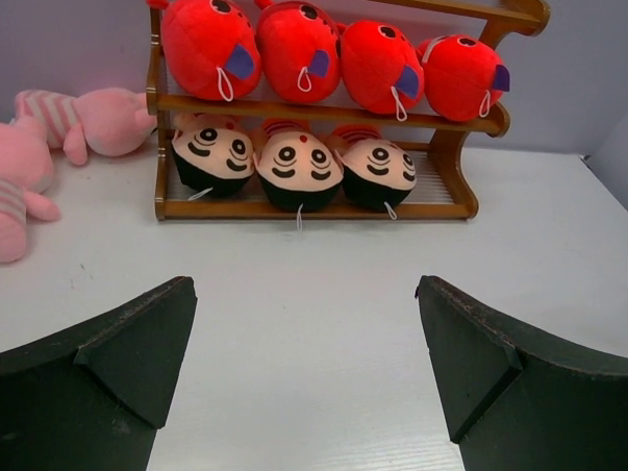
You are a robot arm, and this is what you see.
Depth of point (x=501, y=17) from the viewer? Estimated at 500 mm.
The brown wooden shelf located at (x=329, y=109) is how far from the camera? The camera is 521 mm from the brown wooden shelf located at (x=329, y=109).
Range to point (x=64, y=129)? It's roughly 574 mm from the lens.
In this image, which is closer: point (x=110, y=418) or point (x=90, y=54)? Point (x=110, y=418) is closest.
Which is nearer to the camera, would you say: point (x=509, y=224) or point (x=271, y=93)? Pretty sure it's point (x=271, y=93).
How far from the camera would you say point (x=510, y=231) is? Maybe 675 mm.
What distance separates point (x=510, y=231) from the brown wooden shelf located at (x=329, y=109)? About 380 mm apart.
